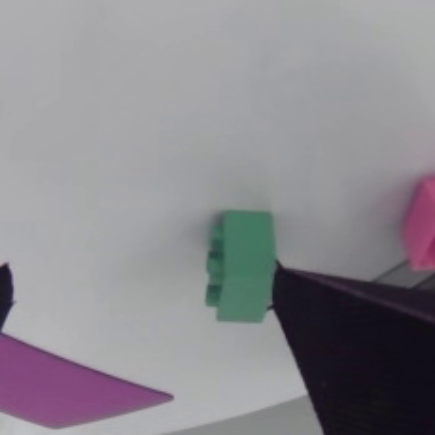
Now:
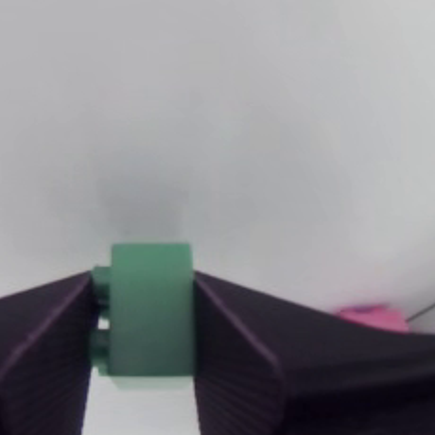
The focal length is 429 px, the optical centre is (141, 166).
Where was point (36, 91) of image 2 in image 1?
out of view
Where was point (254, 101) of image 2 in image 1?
out of view
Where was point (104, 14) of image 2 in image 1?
out of view
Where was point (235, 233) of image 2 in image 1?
[303, 68]
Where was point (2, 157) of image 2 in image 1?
[71, 4]
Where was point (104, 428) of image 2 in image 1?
[193, 359]
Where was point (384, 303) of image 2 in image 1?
out of view
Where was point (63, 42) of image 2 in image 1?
out of view
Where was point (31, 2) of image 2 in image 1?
out of view
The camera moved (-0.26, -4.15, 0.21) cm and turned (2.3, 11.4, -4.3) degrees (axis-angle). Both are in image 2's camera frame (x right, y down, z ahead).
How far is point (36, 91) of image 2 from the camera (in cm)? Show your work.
Match in image 1: out of view, so can't triangulate
Depth ≈ 9.6 cm
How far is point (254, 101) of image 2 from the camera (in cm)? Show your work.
Match in image 1: out of view, so can't triangulate
Depth ≈ 9.7 cm
